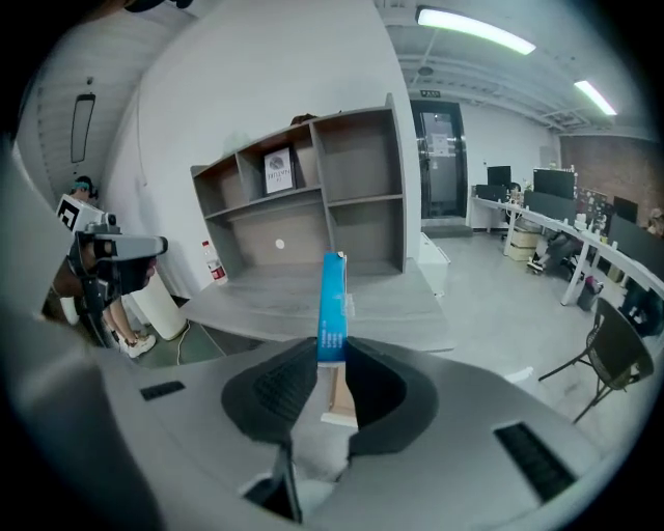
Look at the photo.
- Which is closer to where the photo was taken from, the grey desk at column 310, row 295 or the box at column 333, row 302?
- the box
- Which one is less deep in the scene, the spot at column 389, row 146 or the spot at column 254, row 215?
- the spot at column 389, row 146
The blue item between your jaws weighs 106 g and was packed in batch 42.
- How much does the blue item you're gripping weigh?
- 106 g
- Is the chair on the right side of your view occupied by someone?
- No, it's empty.
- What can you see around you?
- A blue box in the gripper, a grey desk with shelves, a bottle, a chair, a door, monitors and part of a person.
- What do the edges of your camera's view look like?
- Dark and curved, like a fisheye
